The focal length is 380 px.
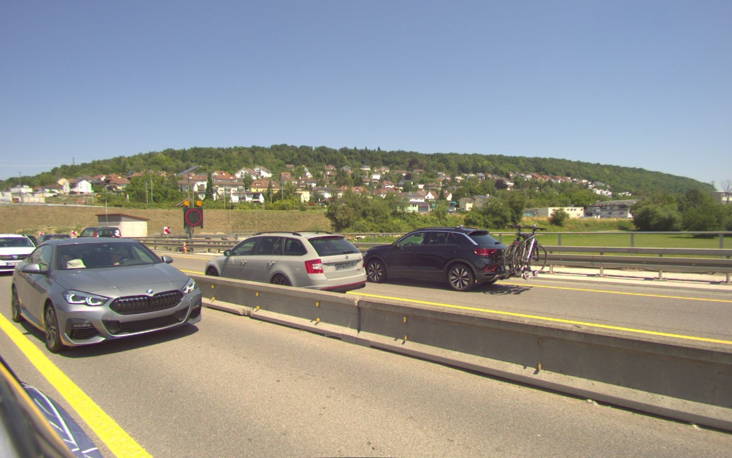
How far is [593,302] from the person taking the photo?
7.53 m

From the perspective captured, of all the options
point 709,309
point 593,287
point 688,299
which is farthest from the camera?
point 593,287

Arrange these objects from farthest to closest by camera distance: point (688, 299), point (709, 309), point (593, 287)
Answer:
point (593, 287) > point (688, 299) > point (709, 309)

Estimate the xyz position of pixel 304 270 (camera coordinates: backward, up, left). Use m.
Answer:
(-7.04, -0.77, 1.04)

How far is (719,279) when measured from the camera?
9.38 meters

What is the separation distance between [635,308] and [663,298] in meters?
1.63

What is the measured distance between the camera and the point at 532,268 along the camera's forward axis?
8.84m

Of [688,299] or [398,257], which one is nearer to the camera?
[688,299]

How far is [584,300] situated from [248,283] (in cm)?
702

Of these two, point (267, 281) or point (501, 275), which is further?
point (501, 275)

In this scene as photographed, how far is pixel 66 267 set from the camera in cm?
605

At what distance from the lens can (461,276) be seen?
29.6ft

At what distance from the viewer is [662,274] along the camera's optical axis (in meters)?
9.92

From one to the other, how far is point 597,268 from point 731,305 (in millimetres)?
4946

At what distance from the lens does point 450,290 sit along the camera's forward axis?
367 inches

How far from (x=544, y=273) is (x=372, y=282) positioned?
13.1 ft

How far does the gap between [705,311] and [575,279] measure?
13.2 ft

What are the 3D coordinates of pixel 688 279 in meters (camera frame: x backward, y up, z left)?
(-9.70, -1.28, -8.37)

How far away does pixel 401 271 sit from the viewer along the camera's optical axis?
1016 cm

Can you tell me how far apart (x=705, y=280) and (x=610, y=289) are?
8.68ft

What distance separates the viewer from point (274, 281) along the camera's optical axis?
7588mm

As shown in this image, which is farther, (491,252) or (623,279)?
(623,279)

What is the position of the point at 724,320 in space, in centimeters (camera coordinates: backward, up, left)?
(-591, -139, -567)
